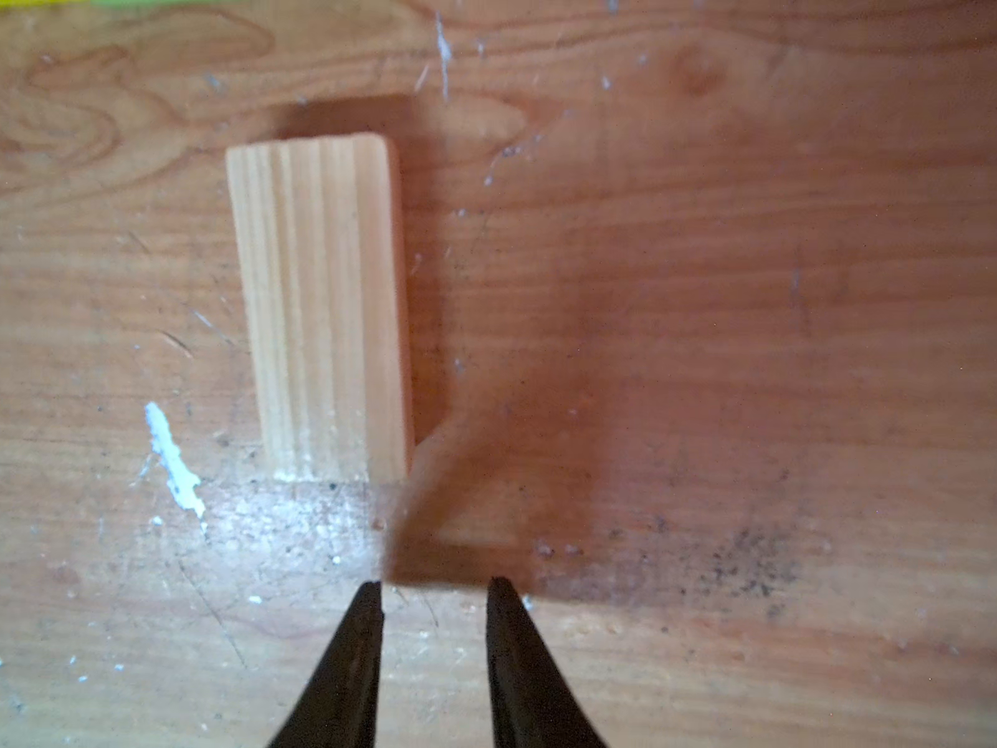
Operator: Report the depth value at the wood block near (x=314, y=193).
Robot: 8cm.
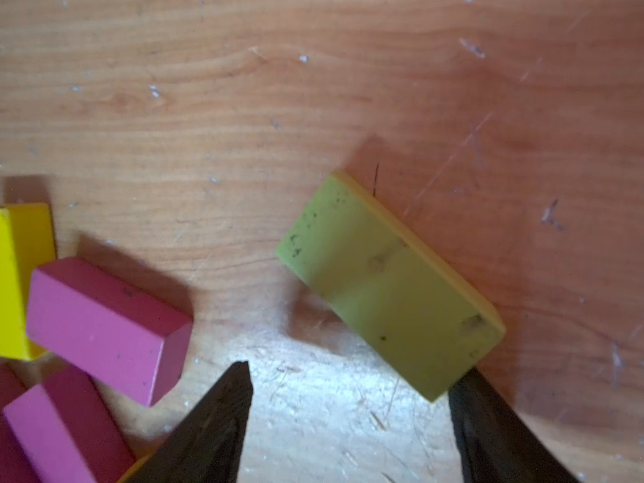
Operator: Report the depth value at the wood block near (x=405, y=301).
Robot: 8cm.
